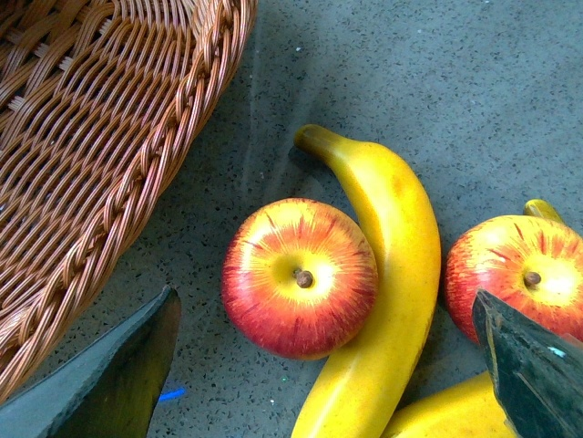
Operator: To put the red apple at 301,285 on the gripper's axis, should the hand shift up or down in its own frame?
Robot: down
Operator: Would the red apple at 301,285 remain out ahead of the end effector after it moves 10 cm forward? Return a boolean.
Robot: false
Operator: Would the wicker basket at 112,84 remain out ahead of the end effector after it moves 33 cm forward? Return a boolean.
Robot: false
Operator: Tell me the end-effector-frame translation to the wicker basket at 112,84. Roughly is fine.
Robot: left 11 cm, then up 4 cm, then forward 14 cm
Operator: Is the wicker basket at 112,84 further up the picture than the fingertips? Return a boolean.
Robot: true
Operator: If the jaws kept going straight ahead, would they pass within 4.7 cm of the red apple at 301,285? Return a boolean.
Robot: true
